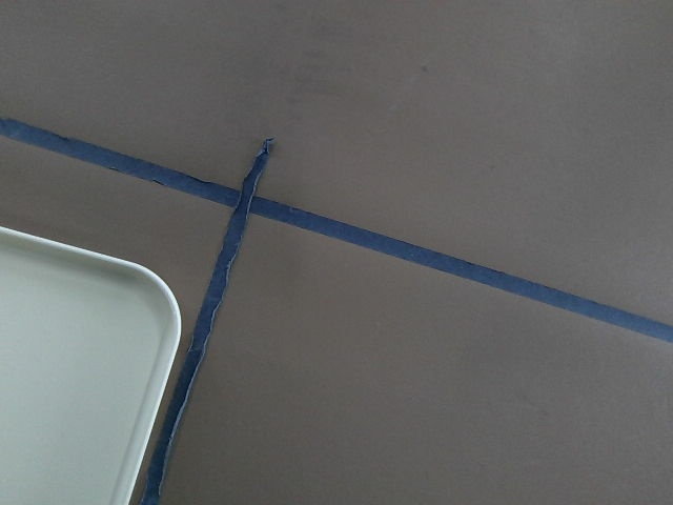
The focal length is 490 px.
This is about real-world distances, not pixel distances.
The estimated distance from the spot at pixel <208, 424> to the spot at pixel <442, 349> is 0.14 m.
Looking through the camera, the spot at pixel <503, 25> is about 0.31 m away.
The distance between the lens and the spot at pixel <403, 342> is 0.28 m.
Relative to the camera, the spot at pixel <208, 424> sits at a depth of 0.26 m.
